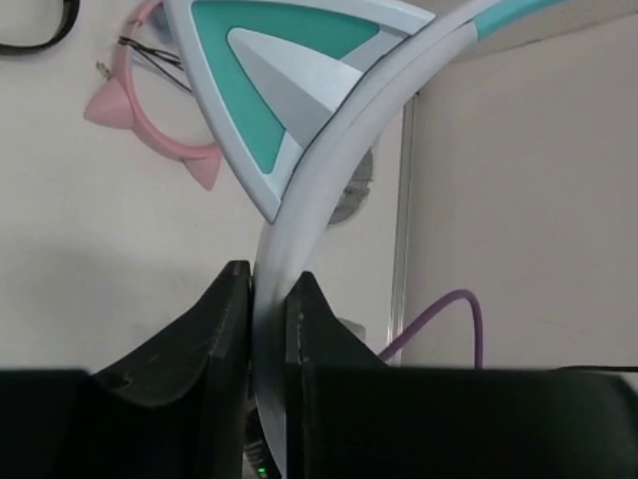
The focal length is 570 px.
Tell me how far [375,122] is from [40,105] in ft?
1.61

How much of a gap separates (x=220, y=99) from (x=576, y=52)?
3.192 feet

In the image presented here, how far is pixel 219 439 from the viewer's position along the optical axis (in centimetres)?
9.0

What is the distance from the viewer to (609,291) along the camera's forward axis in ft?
2.71

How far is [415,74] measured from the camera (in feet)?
0.36

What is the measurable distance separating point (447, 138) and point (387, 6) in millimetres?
988

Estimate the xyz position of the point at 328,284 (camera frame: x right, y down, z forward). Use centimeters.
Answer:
(1.3, 6.4, 82.1)

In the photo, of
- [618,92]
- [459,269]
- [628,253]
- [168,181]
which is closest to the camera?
[168,181]

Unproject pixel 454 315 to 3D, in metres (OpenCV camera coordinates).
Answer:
(0.229, 0.128, 0.974)

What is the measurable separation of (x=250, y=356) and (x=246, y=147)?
50mm

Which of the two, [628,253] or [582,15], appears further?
[582,15]

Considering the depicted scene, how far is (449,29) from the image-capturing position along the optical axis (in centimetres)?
10.5

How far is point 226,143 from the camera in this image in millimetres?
112

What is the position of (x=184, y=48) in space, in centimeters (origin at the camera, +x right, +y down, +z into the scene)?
(-2.6, -3.7, 10.5)

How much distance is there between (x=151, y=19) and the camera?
23.39 inches

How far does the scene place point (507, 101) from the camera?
993 mm

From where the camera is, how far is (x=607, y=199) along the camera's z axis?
0.85 m

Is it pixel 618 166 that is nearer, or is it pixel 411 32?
pixel 411 32

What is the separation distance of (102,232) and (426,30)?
50.6 cm

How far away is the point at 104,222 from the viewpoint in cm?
55.3

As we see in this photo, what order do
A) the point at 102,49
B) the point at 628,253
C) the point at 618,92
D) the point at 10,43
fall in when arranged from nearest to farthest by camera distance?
the point at 10,43
the point at 102,49
the point at 628,253
the point at 618,92

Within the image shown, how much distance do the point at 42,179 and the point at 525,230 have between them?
72.2 centimetres

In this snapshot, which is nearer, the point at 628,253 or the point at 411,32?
the point at 411,32
